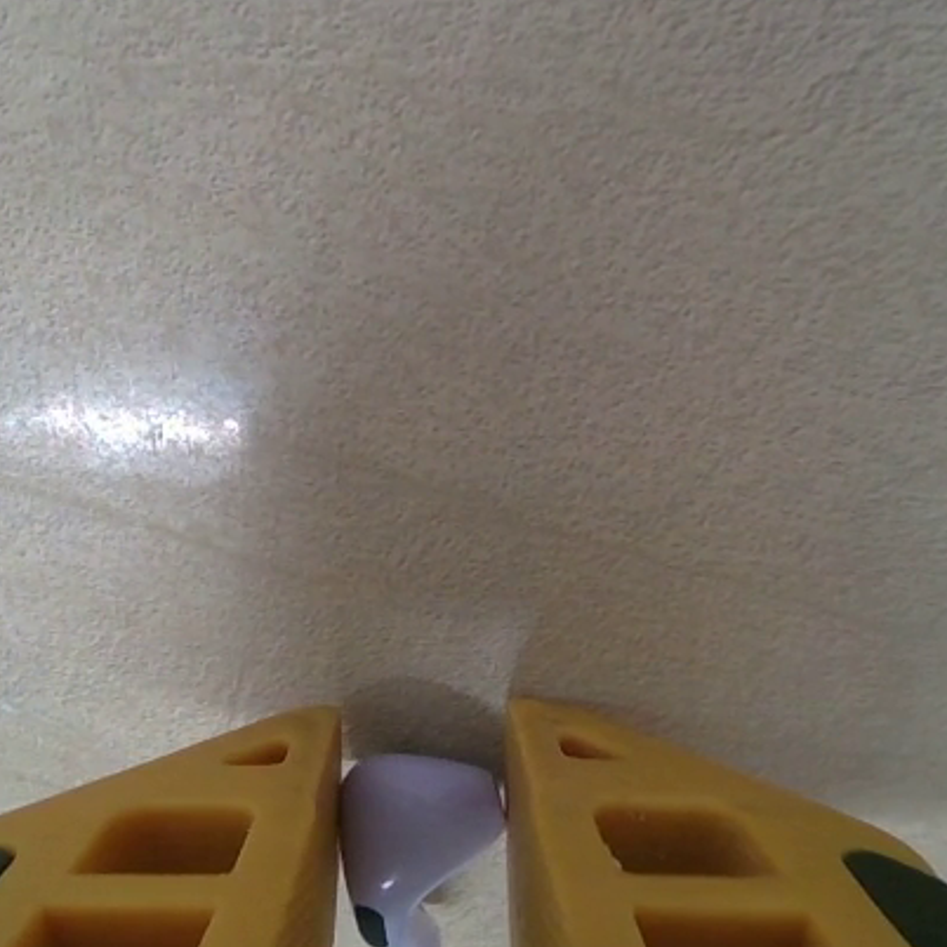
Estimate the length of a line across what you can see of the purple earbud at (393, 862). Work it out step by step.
Real size: about 1.9 cm
Edge pixels: (358, 929), (447, 760)
Apparent size = sqrt((447 - 358)^2 + (929 - 760)^2) = 191 px
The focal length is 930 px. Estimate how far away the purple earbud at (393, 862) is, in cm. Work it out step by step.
Depth = focal length * real size / apparent size = 930 * 1.9 / 191 = 9.3 cm
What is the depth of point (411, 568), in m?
0.08
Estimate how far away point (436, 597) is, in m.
0.09
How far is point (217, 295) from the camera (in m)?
0.07
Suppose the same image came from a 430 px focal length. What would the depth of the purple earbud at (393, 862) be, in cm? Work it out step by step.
Depth = focal length * real size / apparent size = 430 * 1.9 / 191 = 4.3 cm
